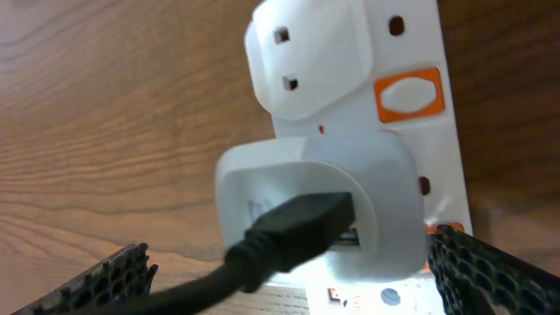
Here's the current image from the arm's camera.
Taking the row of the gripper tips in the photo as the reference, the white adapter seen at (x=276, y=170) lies above it.
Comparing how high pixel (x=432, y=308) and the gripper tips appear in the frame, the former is lower.
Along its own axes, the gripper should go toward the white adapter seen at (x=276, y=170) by 0.0 centimetres right and 3.2 centimetres up.
